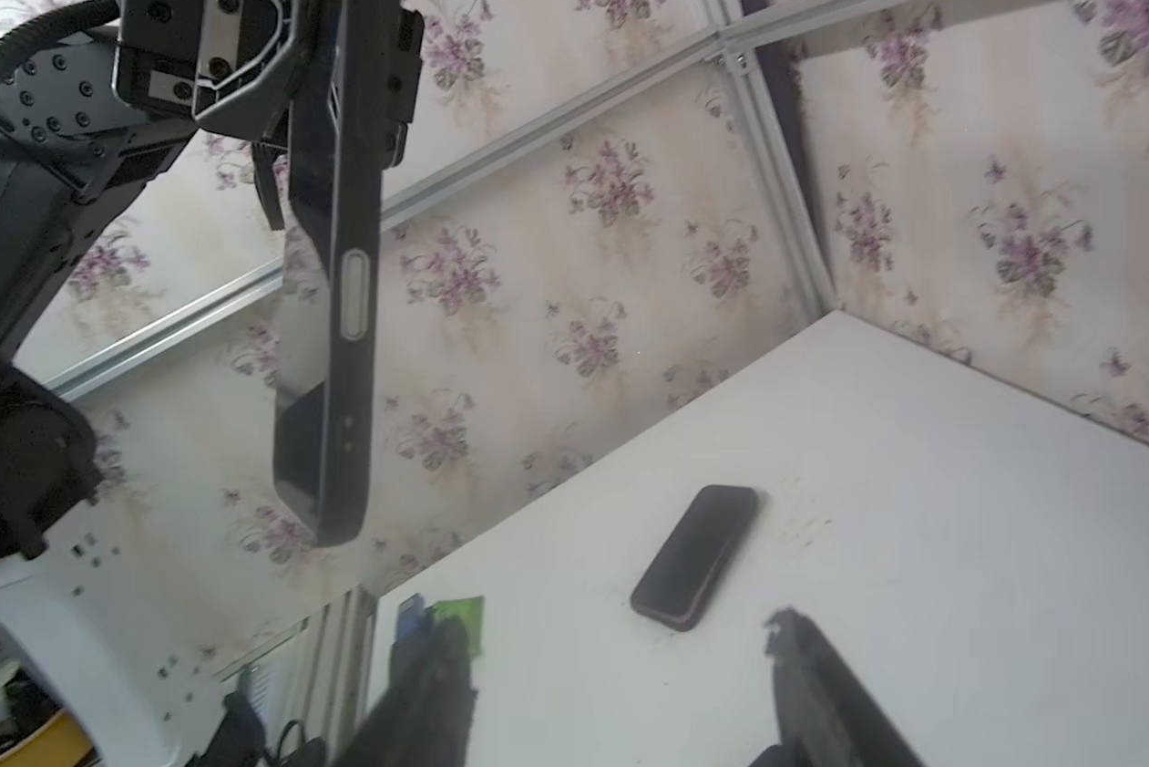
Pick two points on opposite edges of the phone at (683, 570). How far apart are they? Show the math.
True size ≈ 14.9 cm
Edges: (657, 620), (730, 486)
Size in pixels = √((730 − 657)² + (620 − 486)²) = 153 px
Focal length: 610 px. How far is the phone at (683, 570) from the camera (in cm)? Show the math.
Distance from the camera = focal length × true size / size in pixels = 610 × 14.9 / 153 = 59.4 cm
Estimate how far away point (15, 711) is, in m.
0.745
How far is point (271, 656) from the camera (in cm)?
76.1
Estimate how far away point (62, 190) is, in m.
0.317
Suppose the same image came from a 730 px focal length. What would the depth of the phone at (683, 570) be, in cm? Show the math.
Distance from the camera = focal length × true size / size in pixels = 730 × 14.9 / 153 = 71.1 cm
